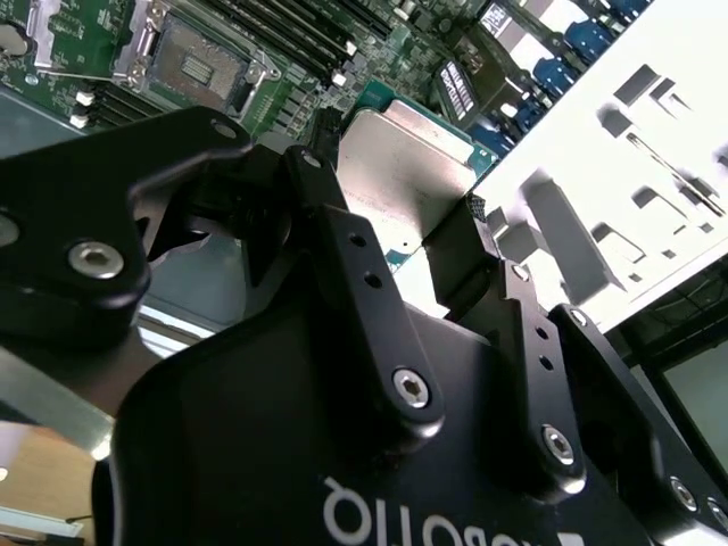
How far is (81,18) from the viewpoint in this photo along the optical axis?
300 millimetres

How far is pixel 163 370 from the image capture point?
0.207 feet

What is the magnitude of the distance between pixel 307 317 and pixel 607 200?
412mm

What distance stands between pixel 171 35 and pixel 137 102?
2.40 inches

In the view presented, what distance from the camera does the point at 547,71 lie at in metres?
0.216

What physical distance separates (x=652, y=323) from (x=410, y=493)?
2.012m

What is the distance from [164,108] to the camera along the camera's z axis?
0.343 m

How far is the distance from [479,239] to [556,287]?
37.7 cm

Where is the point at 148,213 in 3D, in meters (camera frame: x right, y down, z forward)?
(-0.041, -0.011, 0.087)

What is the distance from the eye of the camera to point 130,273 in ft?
0.215

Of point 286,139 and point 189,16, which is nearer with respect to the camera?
point 286,139

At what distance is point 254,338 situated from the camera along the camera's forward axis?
0.073 meters

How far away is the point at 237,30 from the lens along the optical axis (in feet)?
1.004

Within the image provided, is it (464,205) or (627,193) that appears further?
(627,193)

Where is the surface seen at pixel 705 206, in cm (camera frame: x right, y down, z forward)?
(30.2, -5.7, 39.0)

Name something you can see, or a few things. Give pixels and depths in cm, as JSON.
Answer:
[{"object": "cpu", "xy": [410, 171], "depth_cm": 15.1}]

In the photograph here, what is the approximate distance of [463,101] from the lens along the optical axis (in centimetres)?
25.8

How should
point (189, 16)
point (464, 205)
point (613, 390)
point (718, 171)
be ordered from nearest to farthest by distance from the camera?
point (613, 390) < point (464, 205) < point (189, 16) < point (718, 171)
